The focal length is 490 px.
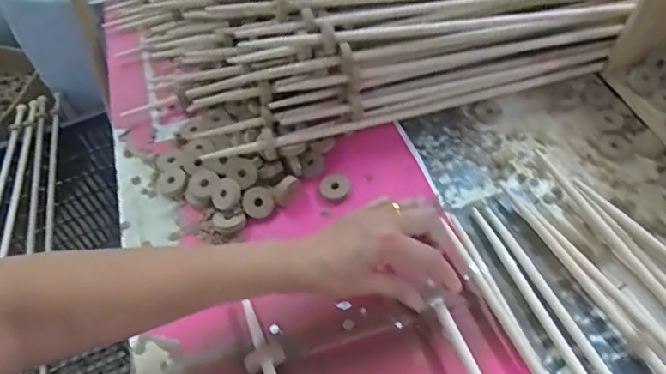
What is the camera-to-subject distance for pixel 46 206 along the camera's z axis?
1.12 meters

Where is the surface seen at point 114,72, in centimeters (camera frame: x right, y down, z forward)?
(-32.9, -17.3, 73.6)

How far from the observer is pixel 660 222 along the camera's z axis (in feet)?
1.71

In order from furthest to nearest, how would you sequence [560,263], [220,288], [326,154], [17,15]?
1. [17,15]
2. [326,154]
3. [560,263]
4. [220,288]

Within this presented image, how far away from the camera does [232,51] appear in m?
0.58

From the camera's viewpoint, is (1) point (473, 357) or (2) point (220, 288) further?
(1) point (473, 357)

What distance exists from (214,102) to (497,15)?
1.192ft

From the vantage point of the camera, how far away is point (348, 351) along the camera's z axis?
45.6cm

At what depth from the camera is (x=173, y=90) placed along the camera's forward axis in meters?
0.66

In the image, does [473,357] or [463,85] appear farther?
[463,85]

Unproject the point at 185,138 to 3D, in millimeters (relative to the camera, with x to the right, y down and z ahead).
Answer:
(-184, -61, 610)

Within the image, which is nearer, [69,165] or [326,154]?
[326,154]

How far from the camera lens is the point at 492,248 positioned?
50.9 centimetres

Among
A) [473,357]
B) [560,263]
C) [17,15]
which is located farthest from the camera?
[17,15]

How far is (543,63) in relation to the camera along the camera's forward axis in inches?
23.96

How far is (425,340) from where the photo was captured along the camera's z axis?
457 mm

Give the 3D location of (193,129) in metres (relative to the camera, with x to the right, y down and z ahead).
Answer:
(-0.181, -0.075, 0.633)

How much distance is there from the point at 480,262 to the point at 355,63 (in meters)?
0.24

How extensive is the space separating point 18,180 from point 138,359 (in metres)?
0.78

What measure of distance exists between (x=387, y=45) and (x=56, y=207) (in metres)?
0.95

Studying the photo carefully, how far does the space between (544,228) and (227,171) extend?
357 mm

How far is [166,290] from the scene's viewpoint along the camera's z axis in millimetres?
366

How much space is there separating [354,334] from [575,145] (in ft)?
1.17
